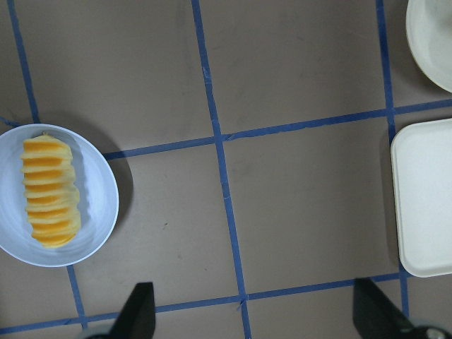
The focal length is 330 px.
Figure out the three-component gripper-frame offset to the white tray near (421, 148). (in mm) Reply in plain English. Along the gripper's own axes, the white tray near (421, 148) is offset from the fingertips by 257 mm right, 54 mm up and 305 mm forward.
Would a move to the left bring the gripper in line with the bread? Yes.
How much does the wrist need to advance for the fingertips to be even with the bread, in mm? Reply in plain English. The forward distance from the fingertips along the tool axis to the bread is 268 mm.
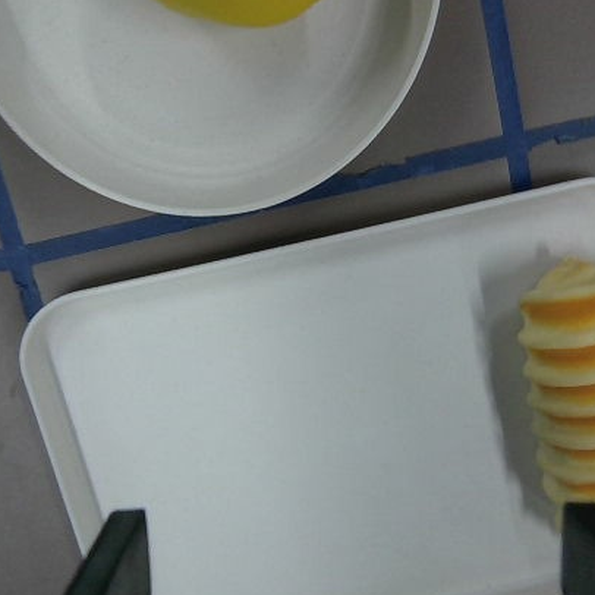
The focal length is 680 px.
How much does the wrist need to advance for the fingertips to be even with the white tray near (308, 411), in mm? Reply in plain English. The forward distance from the fingertips along the tool axis to the white tray near (308, 411) is 183 mm.
